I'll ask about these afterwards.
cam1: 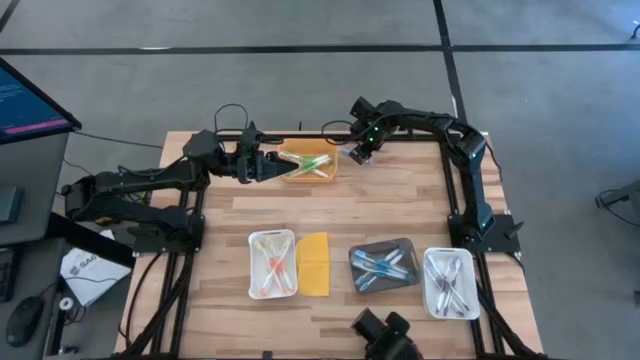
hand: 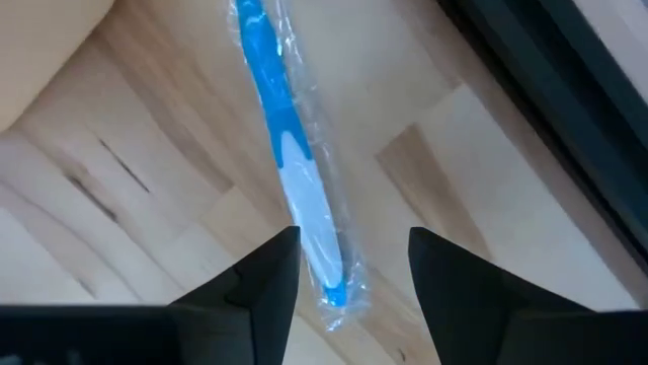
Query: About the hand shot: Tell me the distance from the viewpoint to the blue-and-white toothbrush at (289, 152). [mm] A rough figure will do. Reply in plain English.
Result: Depth: 114 mm.
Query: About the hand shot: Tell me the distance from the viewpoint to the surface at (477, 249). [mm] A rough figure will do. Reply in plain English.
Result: The depth is 120 mm.
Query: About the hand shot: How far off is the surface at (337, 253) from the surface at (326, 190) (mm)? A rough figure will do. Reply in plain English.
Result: About 24 mm apart.
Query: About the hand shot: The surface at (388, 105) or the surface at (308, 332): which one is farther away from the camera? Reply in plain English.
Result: the surface at (308, 332)
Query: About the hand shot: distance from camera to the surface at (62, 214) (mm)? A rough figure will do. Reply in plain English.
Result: Looks like 138 mm.
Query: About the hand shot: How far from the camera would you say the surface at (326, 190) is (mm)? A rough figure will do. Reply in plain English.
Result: About 121 mm.
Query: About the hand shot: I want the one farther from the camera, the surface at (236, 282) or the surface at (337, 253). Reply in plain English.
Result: Probably the surface at (337, 253).
